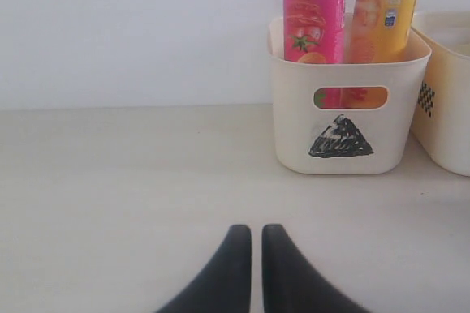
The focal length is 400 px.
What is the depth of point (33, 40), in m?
0.637
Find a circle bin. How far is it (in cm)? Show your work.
Location: (374, 133)
Edge pixels: (272, 93), (414, 108)
Size in pixels = sqrt((414 - 272)**2 + (108 - 93)**2) = 143 px
True size ~ 15.9 cm
Depth = focal length * true size / size in pixels = 400 * 15.9 / 143 = 44.5 cm
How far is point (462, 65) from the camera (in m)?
0.424
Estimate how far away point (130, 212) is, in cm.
44.1
